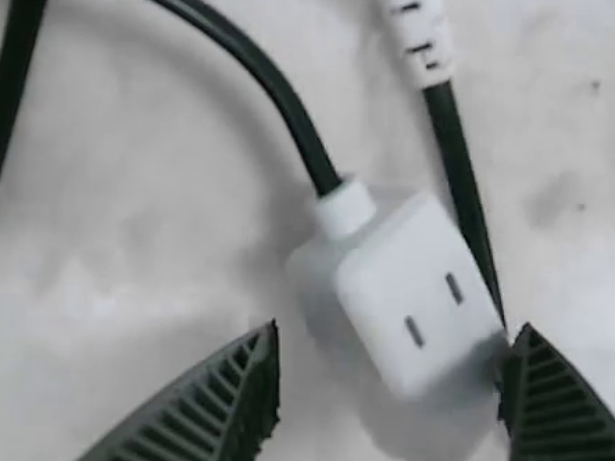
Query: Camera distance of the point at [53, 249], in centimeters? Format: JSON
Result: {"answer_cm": 12.8}
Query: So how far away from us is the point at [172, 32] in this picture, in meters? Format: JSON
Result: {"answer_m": 0.106}
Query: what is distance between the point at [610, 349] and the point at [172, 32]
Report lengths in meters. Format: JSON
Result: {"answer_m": 0.108}
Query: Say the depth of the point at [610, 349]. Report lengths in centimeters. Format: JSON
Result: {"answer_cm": 13.5}
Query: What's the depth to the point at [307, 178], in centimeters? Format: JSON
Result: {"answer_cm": 11.8}
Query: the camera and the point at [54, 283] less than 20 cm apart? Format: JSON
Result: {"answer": true}
